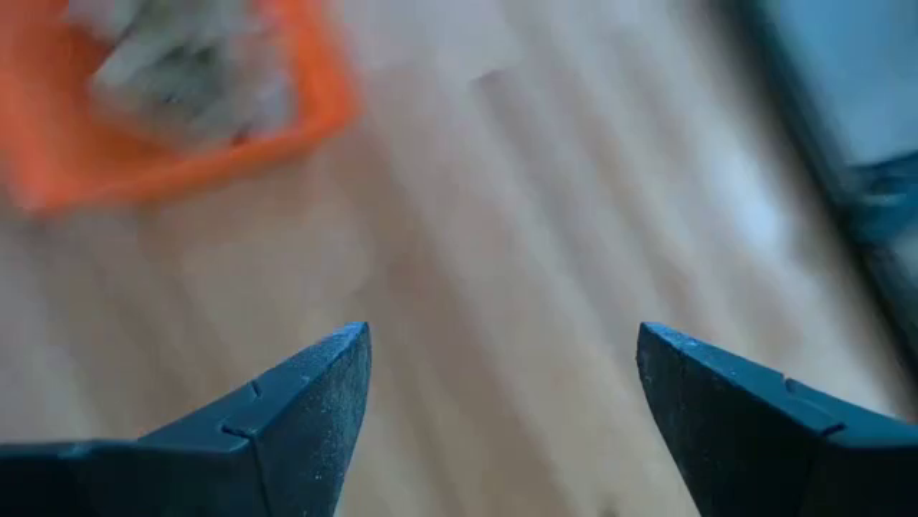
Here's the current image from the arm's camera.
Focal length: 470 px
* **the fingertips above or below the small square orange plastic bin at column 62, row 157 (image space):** below
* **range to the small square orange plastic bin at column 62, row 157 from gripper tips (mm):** 182
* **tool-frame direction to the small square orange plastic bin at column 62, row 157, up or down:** up
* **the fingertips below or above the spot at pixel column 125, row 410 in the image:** above
